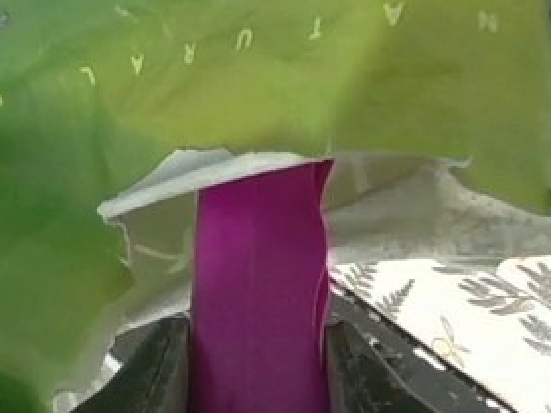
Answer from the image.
Prompt: Between the spot at (407, 356) and the spot at (129, 408), what's closest to the camera?
Response: the spot at (129, 408)

Prompt: Estimate the distance between the camera and the spot at (530, 291). In inches, please.
Response: 12.7 inches

Prompt: Please tell me the depth of the spot at (12, 99) as seen from the camera. In inches, please.
Response: 6.7 inches

Prompt: What's the distance from my viewpoint to the spot at (64, 281) in inches?
Response: 6.1 inches

Prompt: Camera-to-spot at (220, 372) range in inches?
Response: 5.1 inches

Prompt: How far is the spot at (64, 281) from the spot at (12, 99) in inches?
Response: 1.6 inches

